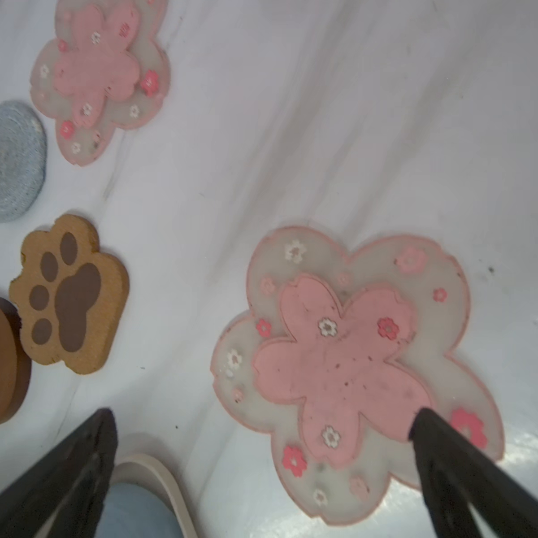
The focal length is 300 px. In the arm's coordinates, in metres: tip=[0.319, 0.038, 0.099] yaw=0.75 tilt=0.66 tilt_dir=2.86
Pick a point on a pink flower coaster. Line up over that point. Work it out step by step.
Pink flower coaster: pixel (349, 368)
Where the gripper would land: (312, 360)
Error right in the image ~ 0.021 m
Error up in the image ~ -0.003 m
Image right, in the arm's axes = (cos(yaw), sin(yaw)) = (cos(0.75), sin(0.75)) = (0.732, 0.682)
Image up, in the arm's axes = (-sin(yaw), cos(yaw)) = (-0.682, 0.732)
Move = error right * image right + error up * image up = 0.021 * (0.732, 0.682) + (-0.003) * (-0.682, 0.732) = (0.017, 0.012) m
New position = tip + move = (0.319, 0.038) + (0.017, 0.012) = (0.336, 0.050) m
Length of the move = sqrt(0.017**2 + 0.012**2) = 0.021 m
Lined up already (within 0.02 m)? 0.021 >= 0.02, so no
